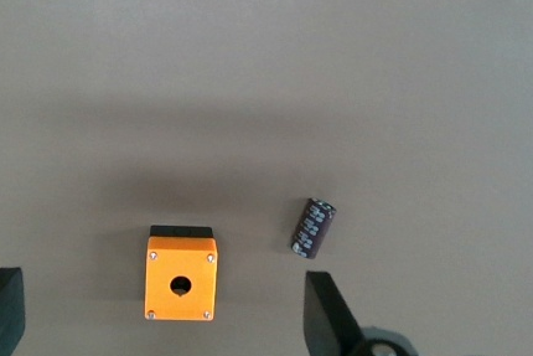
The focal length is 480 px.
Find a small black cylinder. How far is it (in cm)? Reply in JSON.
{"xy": [314, 228], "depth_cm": 52.9}
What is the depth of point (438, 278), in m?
0.575
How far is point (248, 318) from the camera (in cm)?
57.2
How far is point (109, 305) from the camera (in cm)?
56.0
